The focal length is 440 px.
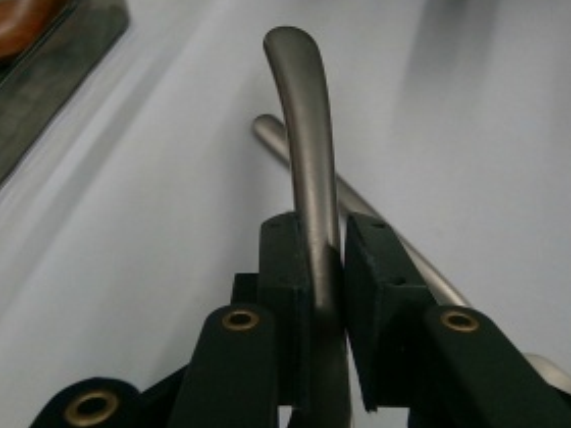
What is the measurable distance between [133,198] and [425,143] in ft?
0.41

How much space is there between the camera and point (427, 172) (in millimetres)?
185

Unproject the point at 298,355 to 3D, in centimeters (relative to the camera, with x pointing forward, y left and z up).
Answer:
(7.5, -0.2, -2.4)

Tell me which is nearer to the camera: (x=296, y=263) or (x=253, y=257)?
(x=296, y=263)

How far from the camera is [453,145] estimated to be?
0.631 ft

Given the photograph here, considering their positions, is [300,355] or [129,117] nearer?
[300,355]

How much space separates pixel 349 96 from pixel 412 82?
33 millimetres

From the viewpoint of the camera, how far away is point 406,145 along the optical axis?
191mm

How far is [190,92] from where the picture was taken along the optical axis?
0.661 ft

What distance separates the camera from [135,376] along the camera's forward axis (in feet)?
0.46

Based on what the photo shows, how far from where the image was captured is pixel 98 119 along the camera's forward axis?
191mm

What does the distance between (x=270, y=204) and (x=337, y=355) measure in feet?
0.31

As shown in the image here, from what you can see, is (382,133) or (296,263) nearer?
(296,263)

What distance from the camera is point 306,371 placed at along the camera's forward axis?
0.07 meters

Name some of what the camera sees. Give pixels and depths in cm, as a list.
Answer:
- curved steel handle [306, 131]: 11.9 cm

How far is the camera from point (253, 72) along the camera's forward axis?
0.688ft

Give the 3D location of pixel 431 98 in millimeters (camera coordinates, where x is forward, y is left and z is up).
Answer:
(206, -67, 53)
